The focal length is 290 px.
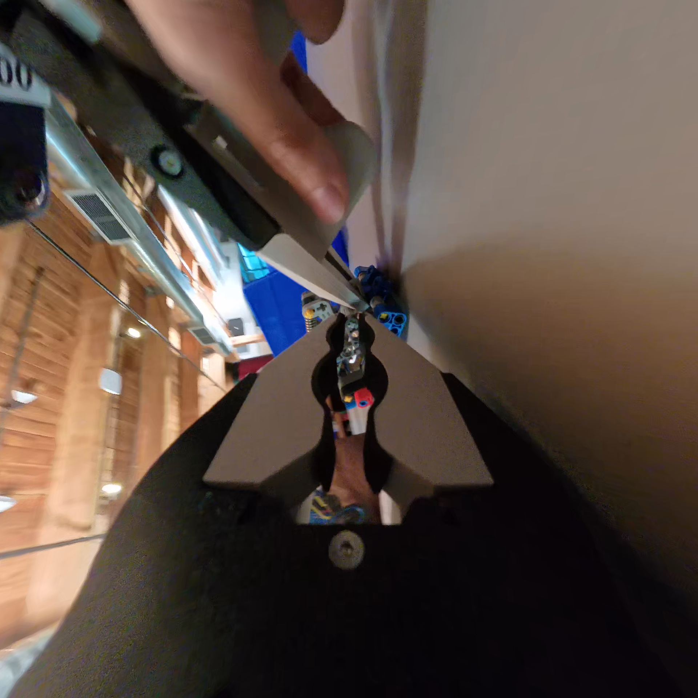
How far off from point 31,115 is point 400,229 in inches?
6.17

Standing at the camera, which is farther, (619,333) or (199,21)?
(199,21)

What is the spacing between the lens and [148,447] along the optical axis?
4.122 metres

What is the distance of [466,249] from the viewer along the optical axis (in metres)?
0.087

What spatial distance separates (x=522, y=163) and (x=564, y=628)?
0.081 meters

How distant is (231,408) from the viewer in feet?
0.274

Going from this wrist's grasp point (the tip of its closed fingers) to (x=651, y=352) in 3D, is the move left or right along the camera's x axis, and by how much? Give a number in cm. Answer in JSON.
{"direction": "right", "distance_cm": 4.6}

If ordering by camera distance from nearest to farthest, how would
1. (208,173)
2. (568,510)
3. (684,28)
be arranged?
(684,28) < (568,510) < (208,173)

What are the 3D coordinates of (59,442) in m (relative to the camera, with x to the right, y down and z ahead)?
(-2.896, 0.939, 2.925)

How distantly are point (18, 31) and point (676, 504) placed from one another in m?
0.164

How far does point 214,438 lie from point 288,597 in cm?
4.2

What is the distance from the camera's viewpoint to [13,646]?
5.520 ft

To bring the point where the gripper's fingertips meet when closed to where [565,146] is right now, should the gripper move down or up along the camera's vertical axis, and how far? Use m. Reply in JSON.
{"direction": "up", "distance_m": 0.021}

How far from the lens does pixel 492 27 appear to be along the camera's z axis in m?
0.062

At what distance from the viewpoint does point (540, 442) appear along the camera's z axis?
0.071m

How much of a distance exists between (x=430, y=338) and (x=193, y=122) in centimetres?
11.5

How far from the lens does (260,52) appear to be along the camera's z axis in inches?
3.18

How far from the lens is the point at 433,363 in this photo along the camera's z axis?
126mm

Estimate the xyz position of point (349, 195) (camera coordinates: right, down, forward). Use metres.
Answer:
(0.000, -0.061, 0.117)

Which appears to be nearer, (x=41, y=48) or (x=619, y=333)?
(x=619, y=333)

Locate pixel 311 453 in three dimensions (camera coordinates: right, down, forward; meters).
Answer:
(-0.009, 0.025, 0.070)

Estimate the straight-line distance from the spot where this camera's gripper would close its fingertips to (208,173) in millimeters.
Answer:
85

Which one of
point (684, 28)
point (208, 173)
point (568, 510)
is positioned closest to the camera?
point (684, 28)

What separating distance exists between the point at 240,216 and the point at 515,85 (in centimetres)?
8.6

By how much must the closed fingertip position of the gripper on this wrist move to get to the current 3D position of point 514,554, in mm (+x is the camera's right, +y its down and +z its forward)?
(30, 51, -100)

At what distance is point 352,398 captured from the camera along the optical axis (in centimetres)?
17.2
